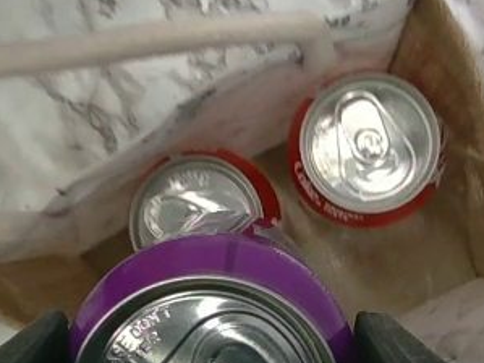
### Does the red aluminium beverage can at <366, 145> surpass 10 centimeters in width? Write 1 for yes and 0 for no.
0

